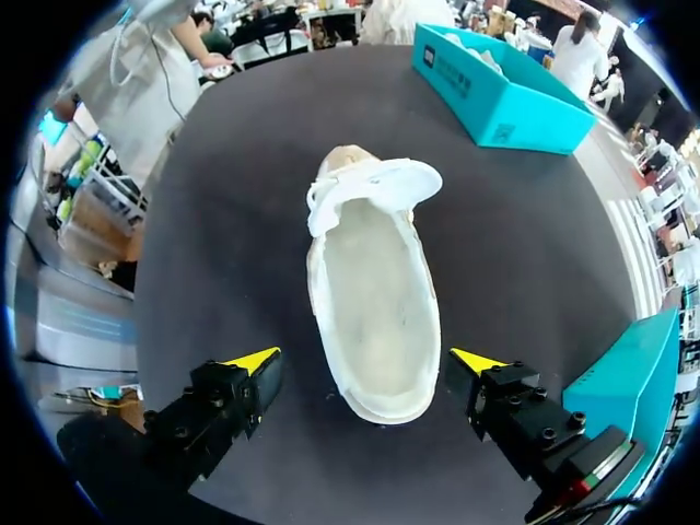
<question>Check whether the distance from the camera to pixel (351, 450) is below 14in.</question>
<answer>yes</answer>
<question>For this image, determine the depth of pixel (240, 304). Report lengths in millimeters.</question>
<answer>approx. 248mm</answer>
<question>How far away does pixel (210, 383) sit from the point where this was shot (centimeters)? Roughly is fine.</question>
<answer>approx. 6cm</answer>
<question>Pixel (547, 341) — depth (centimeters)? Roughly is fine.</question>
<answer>approx. 22cm</answer>
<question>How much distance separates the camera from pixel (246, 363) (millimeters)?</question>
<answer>approx. 85mm</answer>
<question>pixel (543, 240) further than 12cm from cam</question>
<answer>yes</answer>
